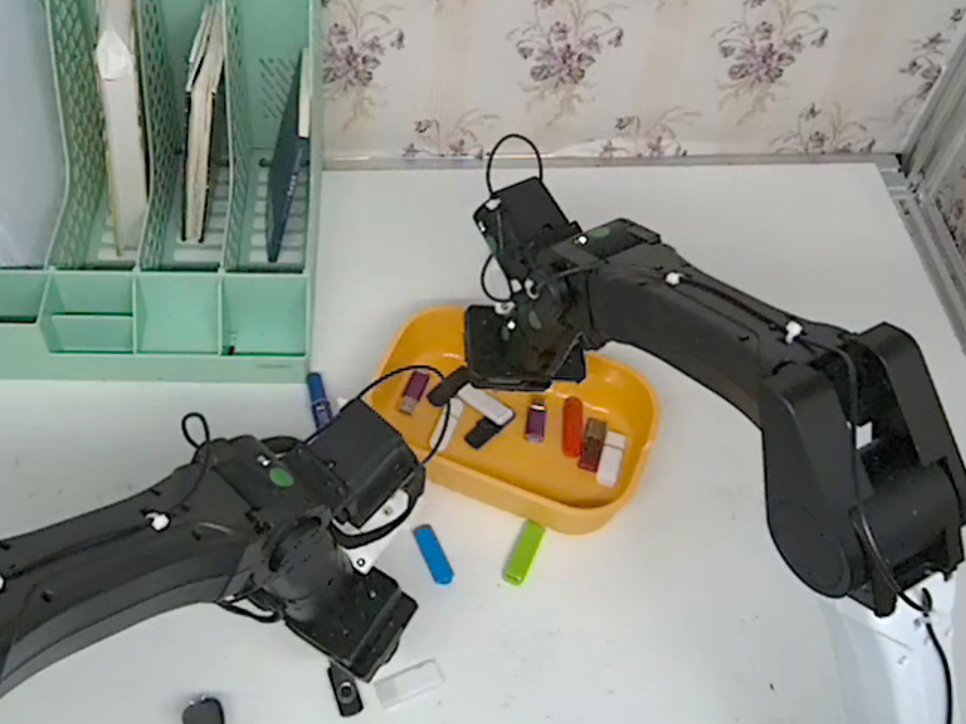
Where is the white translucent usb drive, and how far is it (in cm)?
(414, 678), 86.7 cm
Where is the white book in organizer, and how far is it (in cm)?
(127, 214), 107.5 cm
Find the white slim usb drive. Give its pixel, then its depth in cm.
(497, 659), 88.2 cm
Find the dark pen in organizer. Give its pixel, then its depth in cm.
(273, 236), 112.2 cm
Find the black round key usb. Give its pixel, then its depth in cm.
(202, 720), 81.5 cm
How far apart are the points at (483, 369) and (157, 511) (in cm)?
40.8
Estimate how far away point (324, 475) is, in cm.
68.0
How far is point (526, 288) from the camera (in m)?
0.785
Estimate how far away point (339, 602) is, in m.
0.739
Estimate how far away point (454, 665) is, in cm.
87.5
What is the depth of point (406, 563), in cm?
93.0
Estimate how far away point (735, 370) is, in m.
0.624
